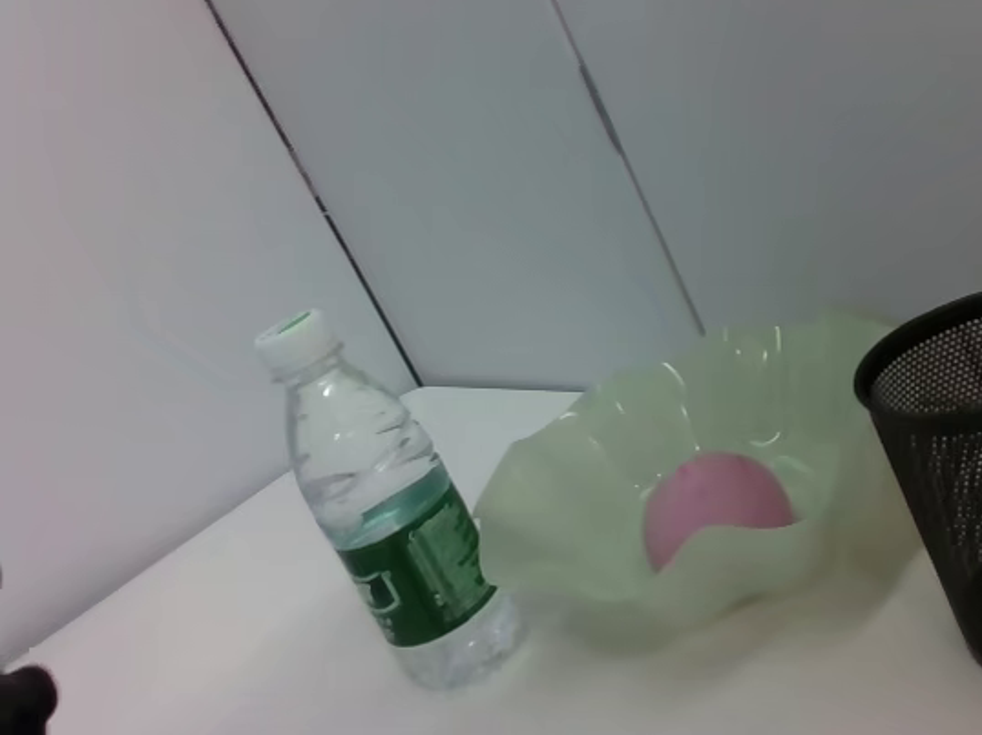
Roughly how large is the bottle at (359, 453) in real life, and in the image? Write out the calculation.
Actual span ≈ 17.9 cm
Opposite edges: (287, 321), (480, 677)
Apparent span = √((480 − 287)² + (677 − 321)²) = 405 px
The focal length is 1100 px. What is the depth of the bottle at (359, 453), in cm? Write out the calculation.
Depth = focal length × actual span ÷ apparent span = 1100 × 17.9 ÷ 405 = 48.6 cm
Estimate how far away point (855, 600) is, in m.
0.43
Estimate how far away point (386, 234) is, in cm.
86.6
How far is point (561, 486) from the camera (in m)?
0.55
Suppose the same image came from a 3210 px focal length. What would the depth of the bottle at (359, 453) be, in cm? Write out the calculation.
Depth = focal length × actual span ÷ apparent span = 3210 × 17.9 ÷ 405 = 141.9 cm
